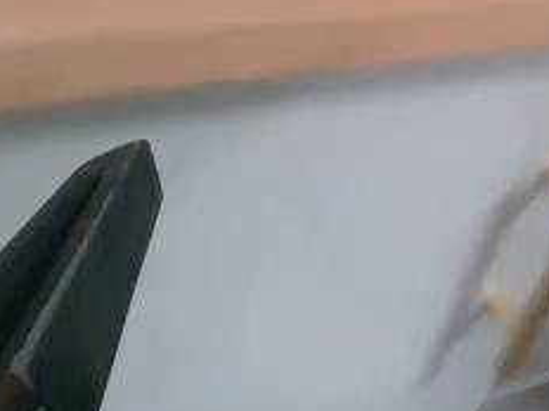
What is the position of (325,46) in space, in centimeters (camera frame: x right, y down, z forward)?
(1.1, -3.5, 16.6)

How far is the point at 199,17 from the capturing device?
0.507 feet

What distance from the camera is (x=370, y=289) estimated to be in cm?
28.6

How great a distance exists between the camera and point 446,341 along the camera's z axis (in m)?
0.36

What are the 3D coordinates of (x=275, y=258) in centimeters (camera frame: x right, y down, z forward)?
(0.1, 1.7, 24.3)

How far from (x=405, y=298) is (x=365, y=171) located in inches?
3.80

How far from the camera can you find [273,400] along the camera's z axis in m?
0.33

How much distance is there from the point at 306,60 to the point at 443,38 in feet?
0.12

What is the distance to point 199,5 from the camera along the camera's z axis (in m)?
0.16

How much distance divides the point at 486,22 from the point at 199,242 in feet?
0.33

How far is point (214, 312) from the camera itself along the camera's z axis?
10.09 inches

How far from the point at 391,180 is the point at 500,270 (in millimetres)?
111

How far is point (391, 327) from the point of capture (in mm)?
320

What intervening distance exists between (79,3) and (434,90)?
96mm

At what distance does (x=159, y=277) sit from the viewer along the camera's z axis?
0.753 feet

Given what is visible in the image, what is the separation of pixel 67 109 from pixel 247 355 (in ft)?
0.48

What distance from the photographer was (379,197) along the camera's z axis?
0.24 m

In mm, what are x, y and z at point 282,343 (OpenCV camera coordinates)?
(4, 52, 293)
